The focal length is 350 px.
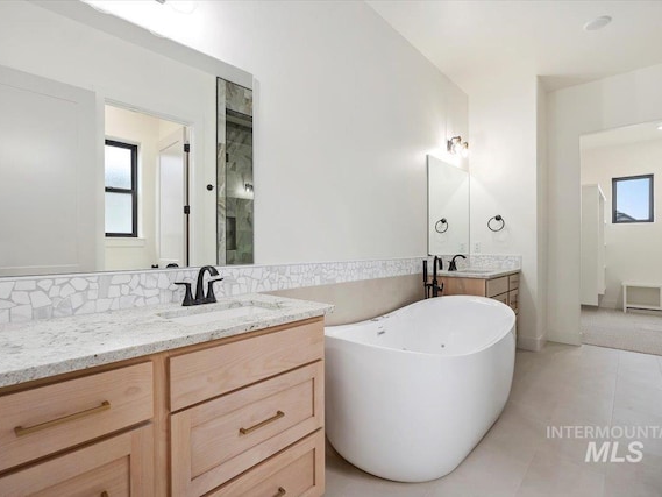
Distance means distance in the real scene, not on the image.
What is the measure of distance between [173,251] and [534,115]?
383 cm

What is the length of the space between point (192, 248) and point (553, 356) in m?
3.60

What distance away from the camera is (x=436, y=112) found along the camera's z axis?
354 centimetres

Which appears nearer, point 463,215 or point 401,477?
point 401,477

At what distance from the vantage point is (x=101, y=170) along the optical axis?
130 centimetres

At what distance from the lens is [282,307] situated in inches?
56.4

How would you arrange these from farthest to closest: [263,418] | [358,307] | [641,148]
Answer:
[641,148], [358,307], [263,418]

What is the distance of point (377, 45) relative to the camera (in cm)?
270

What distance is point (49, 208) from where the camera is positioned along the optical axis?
117 centimetres

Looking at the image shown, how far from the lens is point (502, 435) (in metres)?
2.08

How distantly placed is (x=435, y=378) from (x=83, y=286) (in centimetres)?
145

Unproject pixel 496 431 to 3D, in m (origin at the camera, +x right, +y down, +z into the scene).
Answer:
(0.97, 1.08, 2.13)

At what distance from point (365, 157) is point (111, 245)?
178cm

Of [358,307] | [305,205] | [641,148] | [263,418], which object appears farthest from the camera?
[641,148]

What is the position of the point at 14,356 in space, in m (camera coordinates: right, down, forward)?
(-0.68, 0.23, 0.73)

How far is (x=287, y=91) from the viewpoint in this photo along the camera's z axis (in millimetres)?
1998

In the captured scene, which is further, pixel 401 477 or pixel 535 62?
pixel 535 62

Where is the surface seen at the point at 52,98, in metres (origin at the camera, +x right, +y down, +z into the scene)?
(-0.95, -0.51, 1.17)

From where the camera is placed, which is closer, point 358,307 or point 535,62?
point 358,307

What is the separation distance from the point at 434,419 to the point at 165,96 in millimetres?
1834

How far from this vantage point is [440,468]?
1665 mm

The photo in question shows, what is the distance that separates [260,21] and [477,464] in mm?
2530

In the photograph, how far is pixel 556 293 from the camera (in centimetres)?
408
